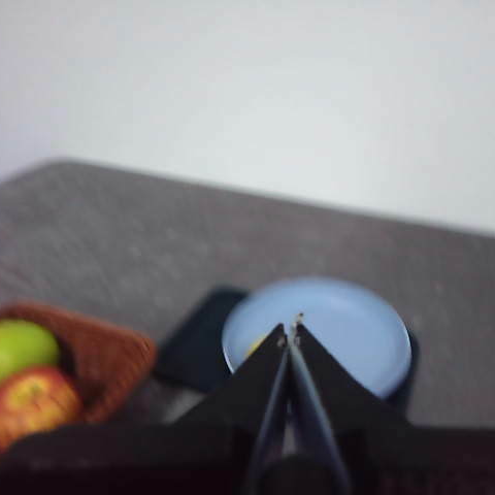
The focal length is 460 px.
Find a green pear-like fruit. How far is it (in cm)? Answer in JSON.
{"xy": [0, 348], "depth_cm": 41.6}
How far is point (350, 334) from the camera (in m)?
0.529
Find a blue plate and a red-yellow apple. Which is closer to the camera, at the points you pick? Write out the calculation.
Blue plate: pixel (358, 327), depth ~ 53.7 cm
Red-yellow apple: pixel (37, 399), depth ~ 36.7 cm
Compare the depths: 36.7 < 53.7
Answer: red-yellow apple
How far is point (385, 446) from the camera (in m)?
0.055
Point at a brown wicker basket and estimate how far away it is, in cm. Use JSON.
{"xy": [108, 358], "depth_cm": 46.5}
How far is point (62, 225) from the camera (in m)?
0.762
